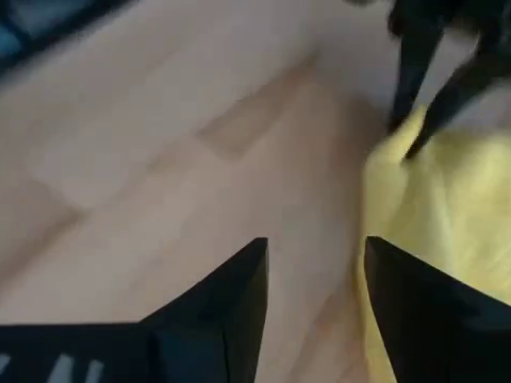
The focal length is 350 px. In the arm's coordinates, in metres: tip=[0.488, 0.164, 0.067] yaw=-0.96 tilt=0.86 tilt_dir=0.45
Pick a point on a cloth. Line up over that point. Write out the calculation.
Cloth: pixel (500, 207)
Where the gripper would land: (282, 292)
Gap right in the image ≈ 0.129 m
Gap up in the image ≈ 0.052 m
Image right, in the arm's axes = (cos(yaw), sin(yaw)) = (cos(-0.96), sin(-0.96)) = (0.574, -0.819)
Image up, in the arm's axes = (-sin(yaw), cos(yaw)) = (0.819, 0.574)
Move = gap right × image right + gap up × image up = 0.129 × (0.574, -0.819) + 0.052 × (0.819, 0.574) = (0.117, -0.076) m
Target = tip + move = (0.488, 0.164) + (0.117, -0.076) = (0.605, 0.088) m
Distance to move = √(0.117² + (-0.076)²) = 0.140 m
Lined up already (within 0.02 m)? 0.140 ≥ 0.02, so no
